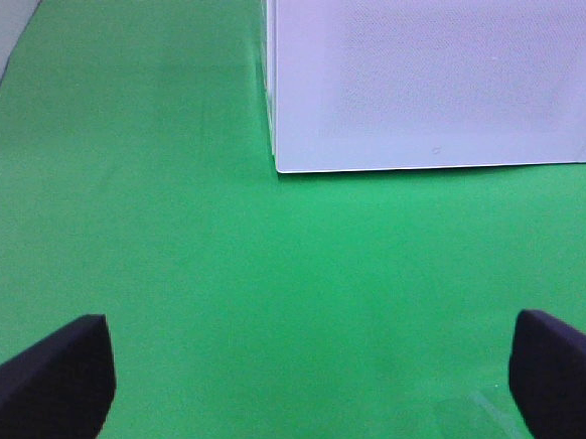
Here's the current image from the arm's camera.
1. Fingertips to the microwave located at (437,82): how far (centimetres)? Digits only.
38.7
